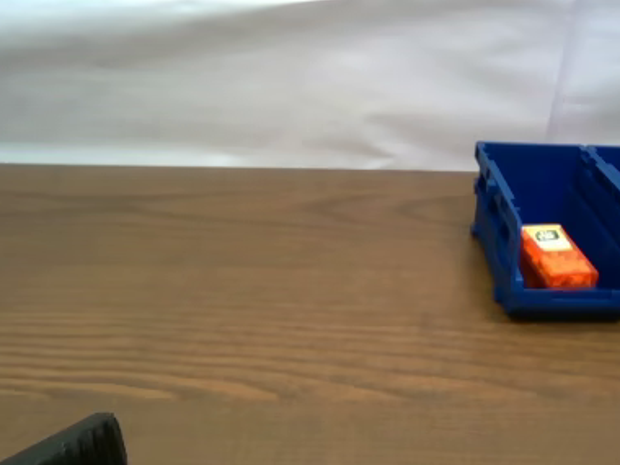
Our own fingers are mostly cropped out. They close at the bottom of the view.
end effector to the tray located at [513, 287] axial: 25.0 centimetres
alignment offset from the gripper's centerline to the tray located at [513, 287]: Right: 8.3 centimetres / down: 10.8 centimetres
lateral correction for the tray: Right: 8.3 centimetres
